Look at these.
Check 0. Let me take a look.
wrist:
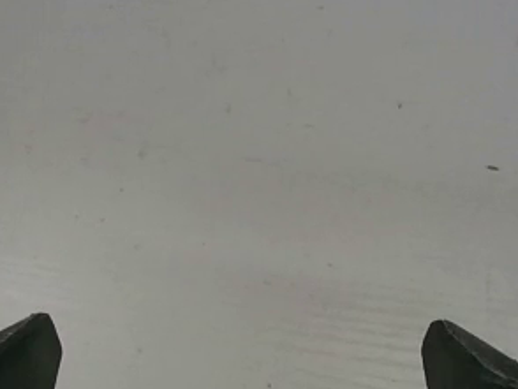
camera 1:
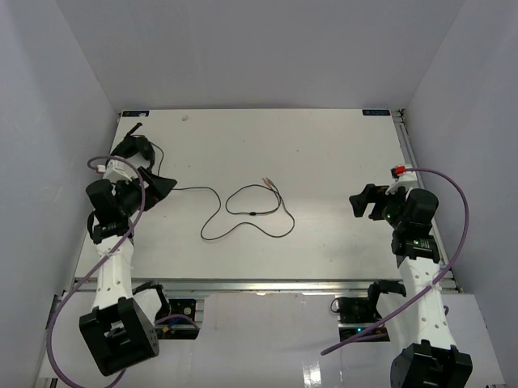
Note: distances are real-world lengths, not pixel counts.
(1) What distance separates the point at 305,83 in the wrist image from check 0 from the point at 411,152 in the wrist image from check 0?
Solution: approx 0.063m
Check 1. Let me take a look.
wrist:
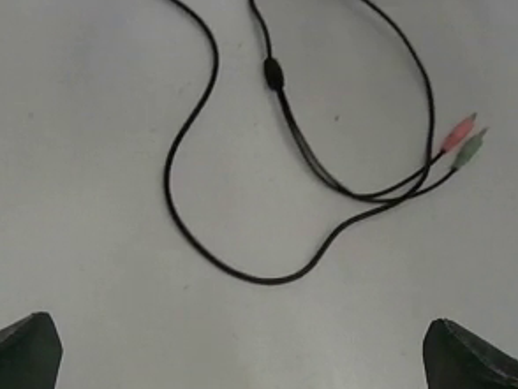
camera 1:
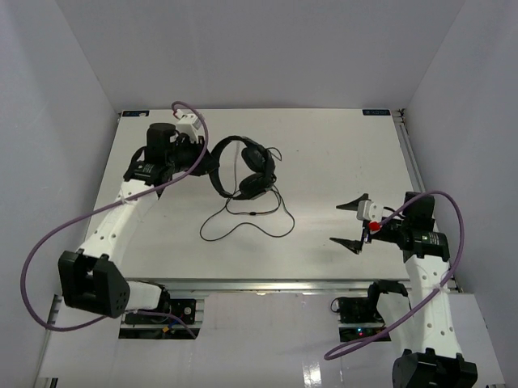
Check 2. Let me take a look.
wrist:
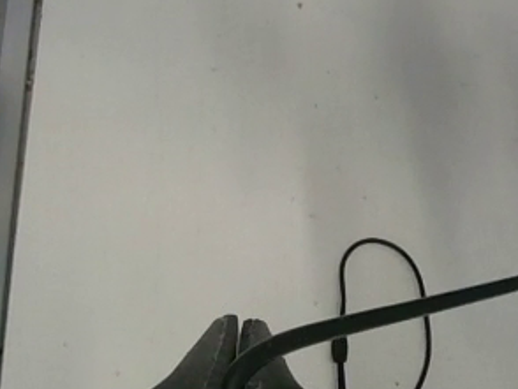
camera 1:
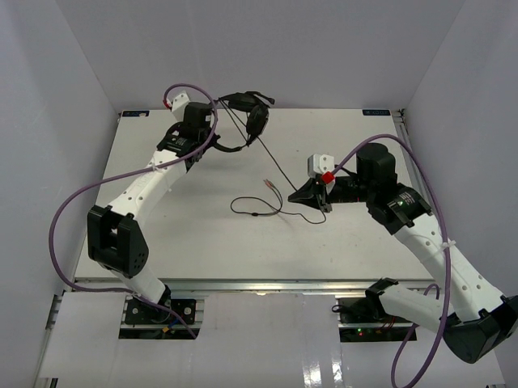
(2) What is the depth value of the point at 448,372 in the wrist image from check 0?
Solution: About 0.131m.
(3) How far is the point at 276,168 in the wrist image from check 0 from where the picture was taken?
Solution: Close to 0.324m.
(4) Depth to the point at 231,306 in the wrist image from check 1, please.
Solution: The point at 231,306 in the wrist image from check 1 sits about 0.357m away.
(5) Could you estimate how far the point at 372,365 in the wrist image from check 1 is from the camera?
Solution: The camera is 0.364m from the point at 372,365 in the wrist image from check 1.
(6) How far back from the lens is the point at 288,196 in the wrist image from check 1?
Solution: Approximately 0.401m.
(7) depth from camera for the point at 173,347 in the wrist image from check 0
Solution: It's 0.304m away.
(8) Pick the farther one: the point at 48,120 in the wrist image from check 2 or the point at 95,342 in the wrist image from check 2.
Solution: The point at 48,120 in the wrist image from check 2 is the farther one.
